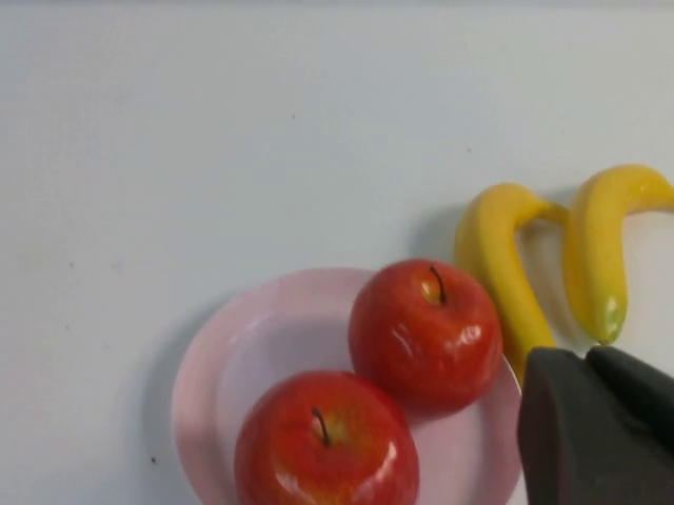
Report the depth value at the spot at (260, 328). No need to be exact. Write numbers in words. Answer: thirty-eight centimetres
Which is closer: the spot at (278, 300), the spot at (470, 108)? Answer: the spot at (278, 300)
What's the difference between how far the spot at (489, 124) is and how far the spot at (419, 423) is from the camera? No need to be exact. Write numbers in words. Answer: twenty-two centimetres
